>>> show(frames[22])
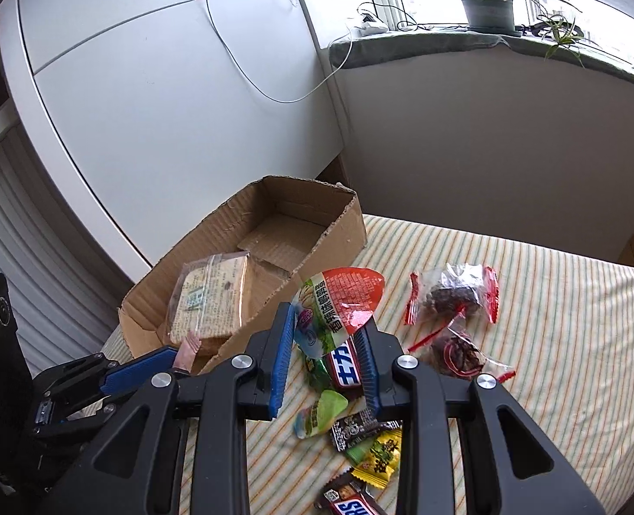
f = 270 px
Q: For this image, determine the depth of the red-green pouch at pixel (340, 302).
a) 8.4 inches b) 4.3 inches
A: b
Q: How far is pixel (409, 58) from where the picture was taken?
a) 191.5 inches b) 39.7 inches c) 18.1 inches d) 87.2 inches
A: c
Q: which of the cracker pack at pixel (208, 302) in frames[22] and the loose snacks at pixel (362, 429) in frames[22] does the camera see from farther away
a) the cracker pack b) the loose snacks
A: a
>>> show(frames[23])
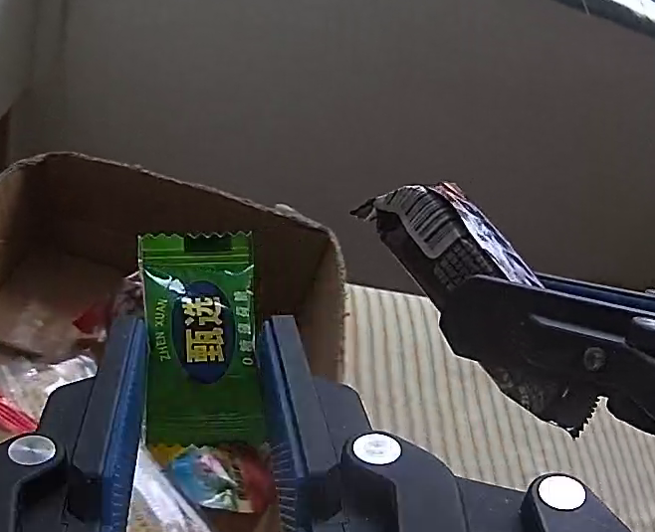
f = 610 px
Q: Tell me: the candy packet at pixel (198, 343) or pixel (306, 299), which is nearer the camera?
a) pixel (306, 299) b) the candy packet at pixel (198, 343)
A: b
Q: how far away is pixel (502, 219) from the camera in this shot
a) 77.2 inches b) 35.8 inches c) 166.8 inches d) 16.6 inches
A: b
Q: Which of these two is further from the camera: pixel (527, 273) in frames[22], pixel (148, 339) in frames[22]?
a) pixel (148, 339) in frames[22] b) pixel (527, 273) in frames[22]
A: a
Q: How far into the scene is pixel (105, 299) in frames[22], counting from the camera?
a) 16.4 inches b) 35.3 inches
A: a
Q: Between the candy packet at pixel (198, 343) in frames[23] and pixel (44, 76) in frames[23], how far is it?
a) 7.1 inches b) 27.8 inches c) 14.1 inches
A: b
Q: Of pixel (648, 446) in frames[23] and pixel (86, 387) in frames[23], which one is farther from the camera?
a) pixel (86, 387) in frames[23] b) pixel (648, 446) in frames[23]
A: b
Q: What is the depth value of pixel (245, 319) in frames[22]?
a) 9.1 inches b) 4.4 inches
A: a
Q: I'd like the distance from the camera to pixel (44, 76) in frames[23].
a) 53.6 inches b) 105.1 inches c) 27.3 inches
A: c
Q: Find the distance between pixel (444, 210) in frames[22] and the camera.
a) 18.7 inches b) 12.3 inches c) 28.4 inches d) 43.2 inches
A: c
